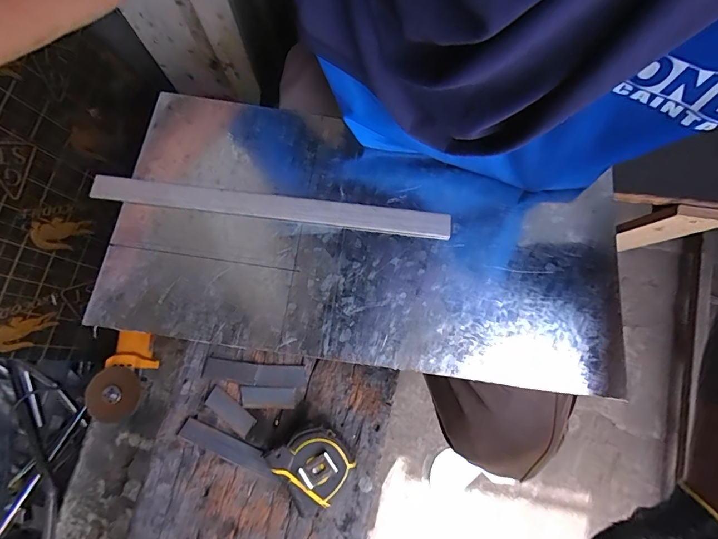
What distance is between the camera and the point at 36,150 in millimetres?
635

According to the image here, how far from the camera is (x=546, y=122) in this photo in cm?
24.6

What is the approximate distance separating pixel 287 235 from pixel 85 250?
556 millimetres

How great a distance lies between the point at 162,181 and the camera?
409 millimetres

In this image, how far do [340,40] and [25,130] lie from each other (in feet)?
1.98

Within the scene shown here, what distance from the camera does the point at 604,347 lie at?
376 mm

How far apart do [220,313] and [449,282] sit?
0.723 ft

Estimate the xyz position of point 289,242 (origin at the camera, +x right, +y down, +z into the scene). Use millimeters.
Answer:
(-69, -27, 399)

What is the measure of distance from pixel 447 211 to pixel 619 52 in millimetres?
236

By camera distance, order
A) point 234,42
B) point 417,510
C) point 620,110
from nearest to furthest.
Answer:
1. point 620,110
2. point 234,42
3. point 417,510

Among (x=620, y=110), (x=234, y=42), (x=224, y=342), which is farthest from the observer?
(x=234, y=42)

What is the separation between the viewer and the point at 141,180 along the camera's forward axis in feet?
1.33

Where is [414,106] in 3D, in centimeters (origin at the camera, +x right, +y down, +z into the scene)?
(4.2, -12.2, 30.0)

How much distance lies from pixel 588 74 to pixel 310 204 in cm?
26.7

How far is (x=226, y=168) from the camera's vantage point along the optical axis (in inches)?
16.50

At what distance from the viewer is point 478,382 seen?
0.37m

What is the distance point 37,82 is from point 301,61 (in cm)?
47.1

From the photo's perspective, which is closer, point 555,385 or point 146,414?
point 555,385

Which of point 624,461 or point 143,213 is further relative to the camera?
point 624,461

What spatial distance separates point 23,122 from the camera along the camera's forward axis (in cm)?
60.8

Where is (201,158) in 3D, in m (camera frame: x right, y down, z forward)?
(-0.164, -0.116, 0.418)

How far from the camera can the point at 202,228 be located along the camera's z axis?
0.40 m

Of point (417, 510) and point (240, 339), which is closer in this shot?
point (240, 339)
